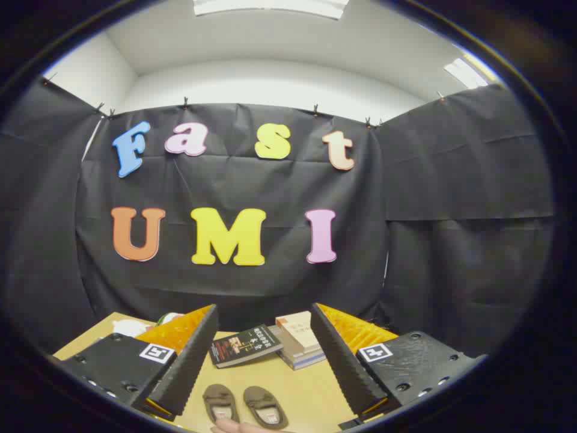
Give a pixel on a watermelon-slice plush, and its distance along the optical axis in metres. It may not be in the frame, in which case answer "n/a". n/a
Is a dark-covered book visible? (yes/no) Yes
